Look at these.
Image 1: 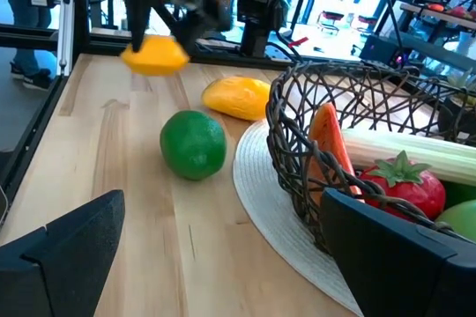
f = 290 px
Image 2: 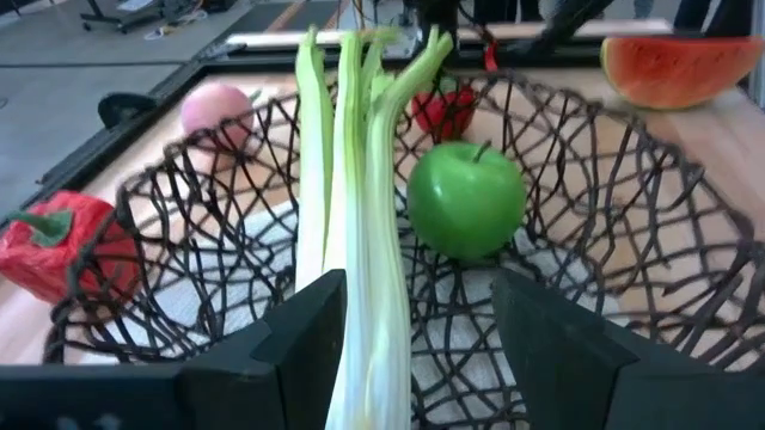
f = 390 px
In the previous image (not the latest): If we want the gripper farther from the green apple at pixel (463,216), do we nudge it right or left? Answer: Left.
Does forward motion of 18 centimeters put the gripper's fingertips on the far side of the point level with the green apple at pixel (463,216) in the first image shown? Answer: Yes.
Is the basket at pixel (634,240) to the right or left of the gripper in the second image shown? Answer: Right.
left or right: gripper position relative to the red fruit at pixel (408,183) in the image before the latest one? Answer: Left.
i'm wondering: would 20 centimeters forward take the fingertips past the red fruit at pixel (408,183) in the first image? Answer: Yes.
